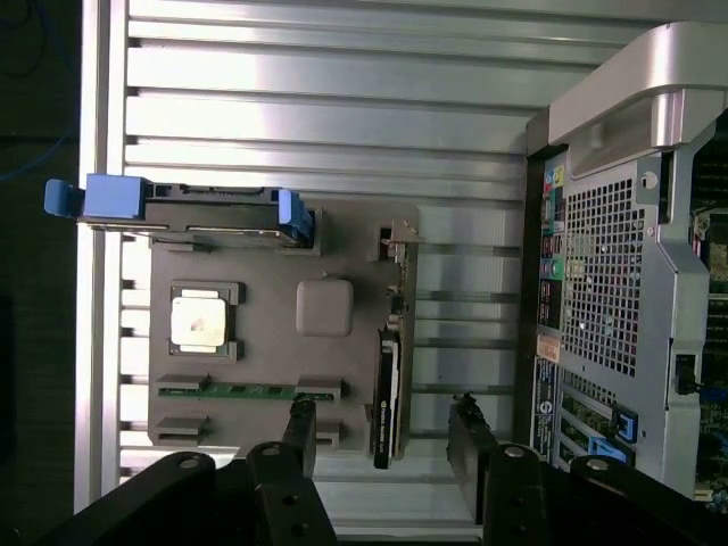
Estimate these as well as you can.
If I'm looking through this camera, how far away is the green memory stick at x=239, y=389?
It's roughly 35.9 cm from the lens.
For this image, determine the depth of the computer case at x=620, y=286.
Depth: 25.8 cm.
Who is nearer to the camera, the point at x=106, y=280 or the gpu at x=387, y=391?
The gpu at x=387, y=391 is the nearer one.
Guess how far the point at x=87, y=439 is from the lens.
About 37.5 cm.
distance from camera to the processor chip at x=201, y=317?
It's roughly 35.3 cm from the lens.
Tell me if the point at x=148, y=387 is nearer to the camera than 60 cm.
yes
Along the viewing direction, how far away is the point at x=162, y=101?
Roughly 37.0 cm.
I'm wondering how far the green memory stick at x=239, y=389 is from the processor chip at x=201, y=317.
Just about 6.5 cm.
